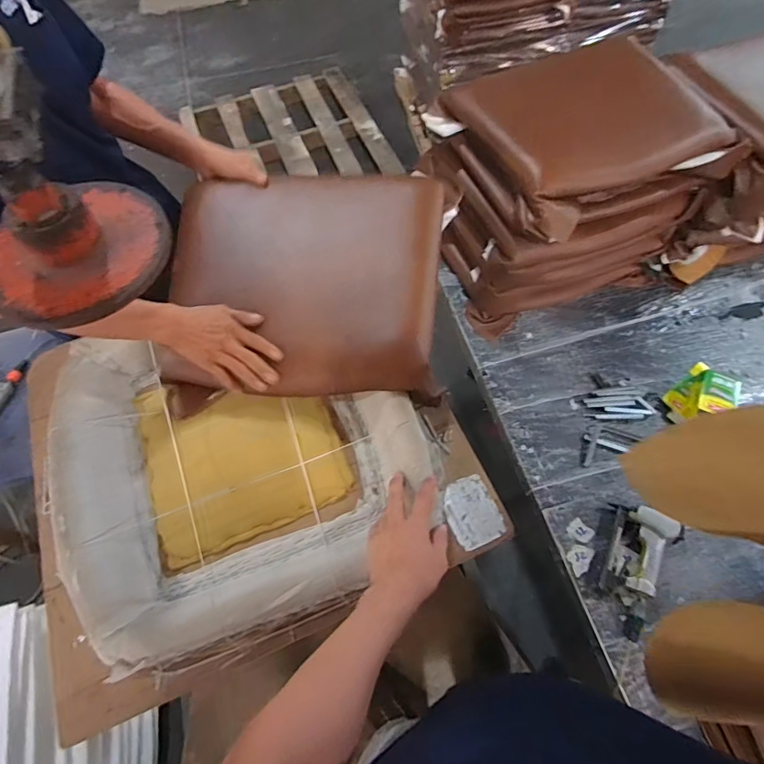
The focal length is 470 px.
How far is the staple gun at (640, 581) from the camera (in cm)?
92.3
